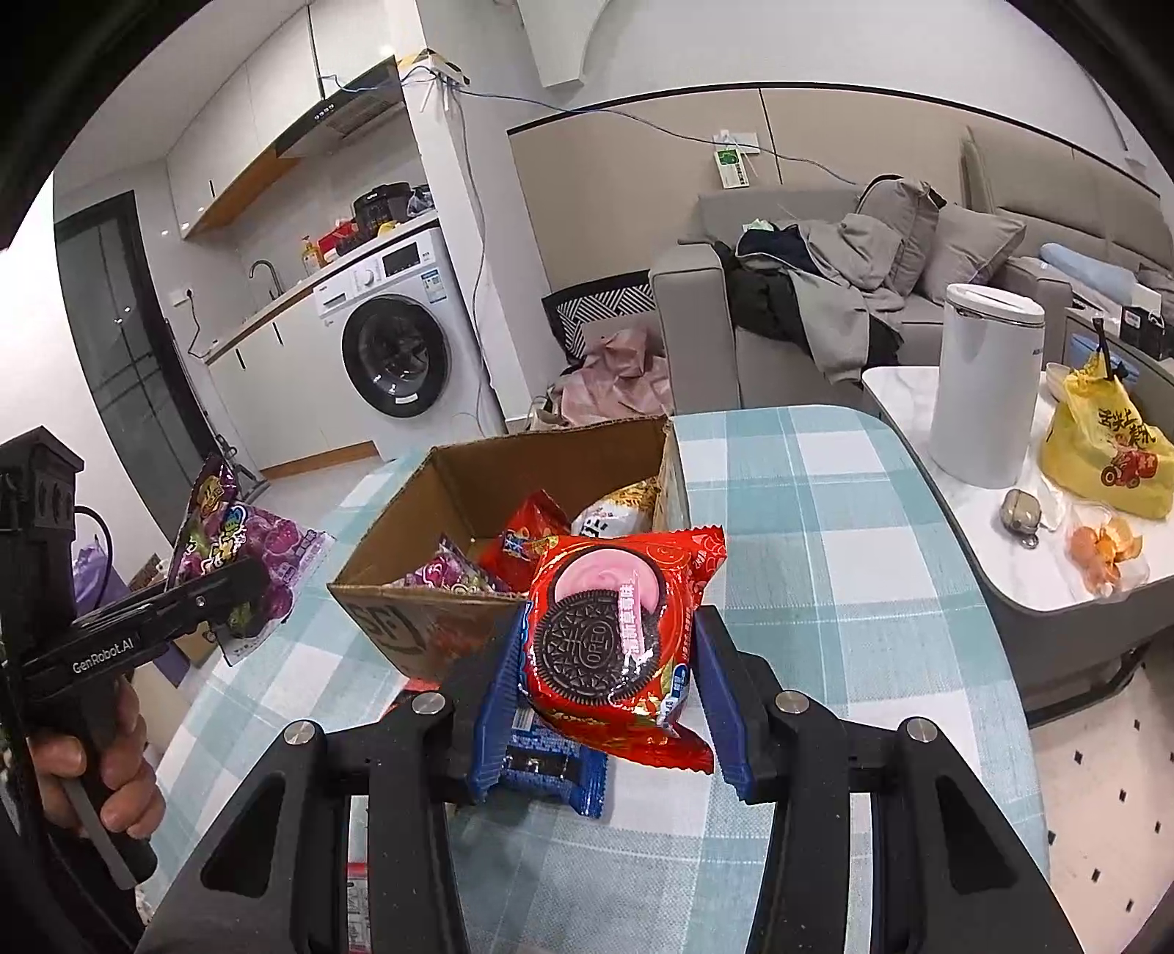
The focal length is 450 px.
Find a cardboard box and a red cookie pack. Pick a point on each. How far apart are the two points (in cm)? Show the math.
Cardboard box: pixel (467, 488), depth ~ 38.6 cm
Red cookie pack: pixel (609, 614), depth ~ 10.8 cm
Gap across the image ~ 13.3 cm
Depth gap = 38.6 - 10.8 = 27.8 cm
Total distance = sqrt(gap across the image**2 + depth gap**2) = sqrt(13.3**2 + 27.8**2) = 30.8 cm
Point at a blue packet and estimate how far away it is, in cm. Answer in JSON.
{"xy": [544, 763], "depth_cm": 22.1}
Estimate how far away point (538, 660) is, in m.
0.102
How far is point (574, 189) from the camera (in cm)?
168.9
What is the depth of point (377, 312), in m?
1.528
